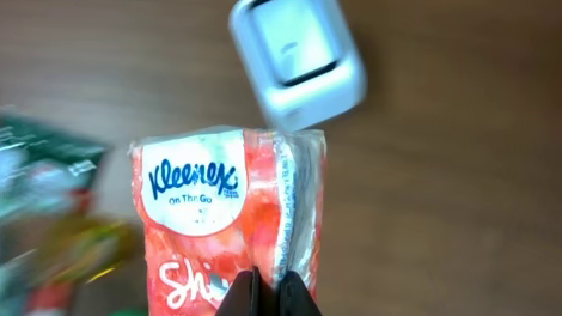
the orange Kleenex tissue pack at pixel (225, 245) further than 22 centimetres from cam Nope
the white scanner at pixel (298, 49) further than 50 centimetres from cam Nope
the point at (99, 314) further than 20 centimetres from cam Yep
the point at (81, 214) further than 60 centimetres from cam Nope
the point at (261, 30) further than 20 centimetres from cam Yep
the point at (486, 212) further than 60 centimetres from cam Nope
